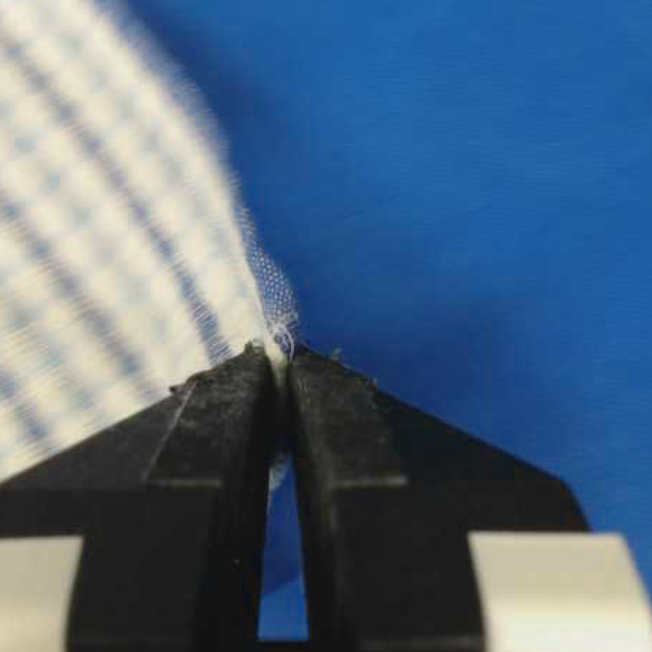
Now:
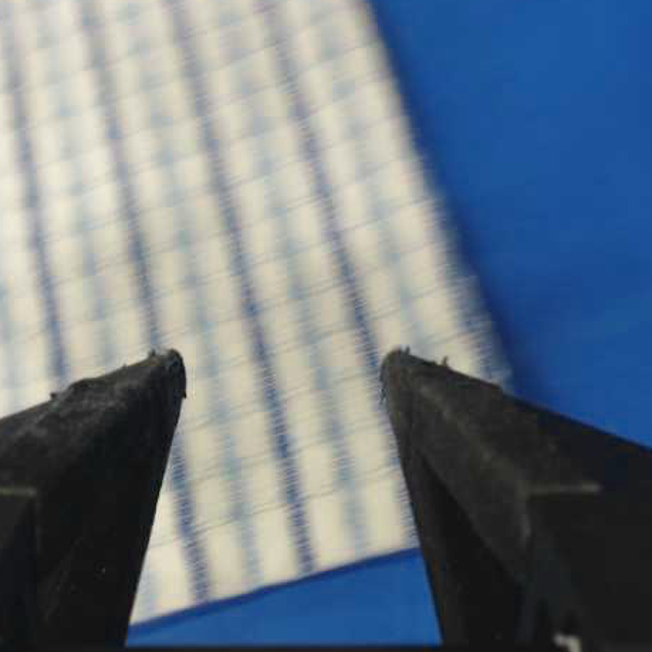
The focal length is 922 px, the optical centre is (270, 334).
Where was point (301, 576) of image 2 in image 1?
out of view
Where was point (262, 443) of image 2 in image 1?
out of view
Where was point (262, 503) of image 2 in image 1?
out of view
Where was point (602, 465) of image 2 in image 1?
on the gripper
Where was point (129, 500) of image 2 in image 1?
on the gripper
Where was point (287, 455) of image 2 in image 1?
out of view
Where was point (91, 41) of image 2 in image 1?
out of view
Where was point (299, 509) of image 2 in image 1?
out of view
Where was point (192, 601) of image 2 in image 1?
out of view
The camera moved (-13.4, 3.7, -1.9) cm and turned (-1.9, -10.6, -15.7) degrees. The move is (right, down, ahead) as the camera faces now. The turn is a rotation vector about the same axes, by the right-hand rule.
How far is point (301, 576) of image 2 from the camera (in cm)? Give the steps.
Same point in image 1: out of view, so can't triangulate
Depth ~ 23.7 cm
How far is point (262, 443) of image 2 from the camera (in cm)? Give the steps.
Same point in image 1: out of view, so can't triangulate
Depth ~ 24.7 cm
